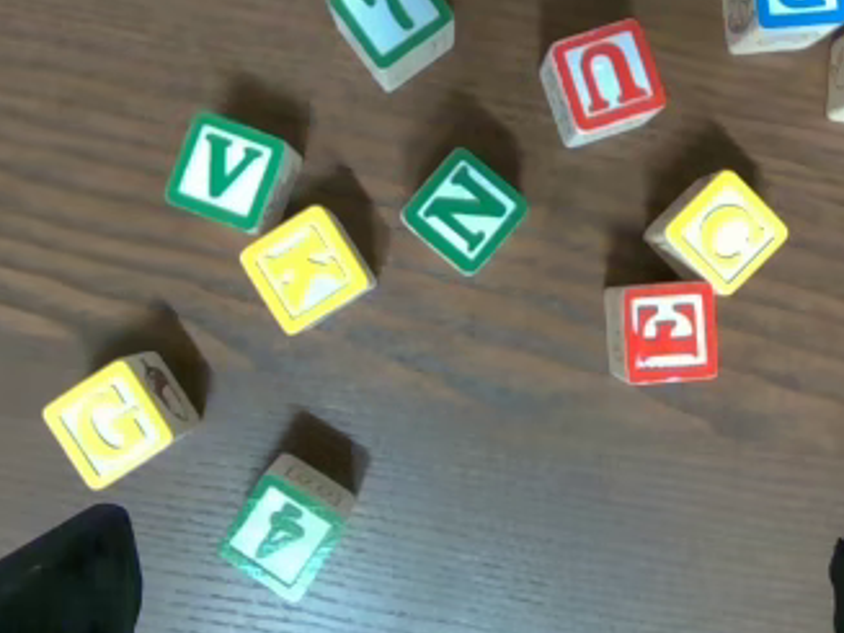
> From the wrist camera view, how far is the pale yellow-faced cube @ (718, 233) from the fingertips?
7.5 inches
> how far is the green block @ (465, 210) in front of gripper along the direction its pointing
6.7 inches
